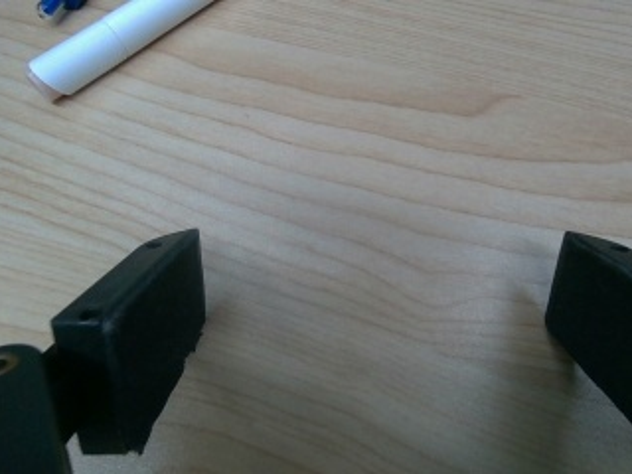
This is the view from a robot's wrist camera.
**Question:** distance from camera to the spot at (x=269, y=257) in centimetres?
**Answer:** 11.2 centimeters

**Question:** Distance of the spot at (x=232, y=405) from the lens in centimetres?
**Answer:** 9.9 centimeters

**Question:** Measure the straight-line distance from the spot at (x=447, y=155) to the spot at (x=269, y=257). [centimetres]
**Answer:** 5.9 centimeters

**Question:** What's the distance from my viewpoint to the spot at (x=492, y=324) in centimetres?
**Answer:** 10.4 centimeters

